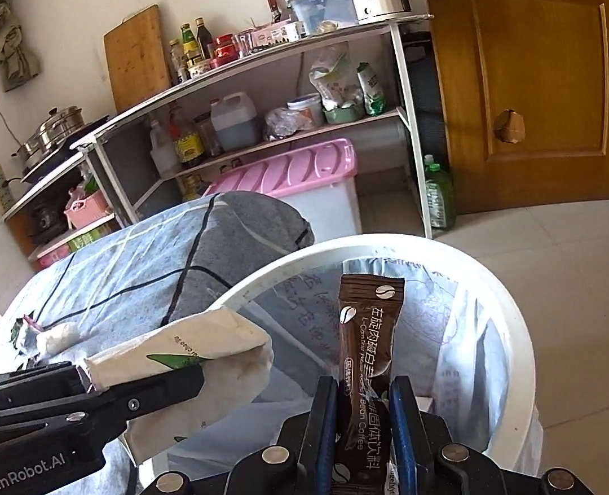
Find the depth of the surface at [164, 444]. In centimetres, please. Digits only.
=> 13.6
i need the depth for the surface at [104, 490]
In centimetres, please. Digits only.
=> 16.0
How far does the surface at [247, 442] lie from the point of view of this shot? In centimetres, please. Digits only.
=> 21.3
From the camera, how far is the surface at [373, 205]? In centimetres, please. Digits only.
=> 139.5
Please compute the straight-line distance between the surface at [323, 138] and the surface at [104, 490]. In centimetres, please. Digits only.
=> 127.0
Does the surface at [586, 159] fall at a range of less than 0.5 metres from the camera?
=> no
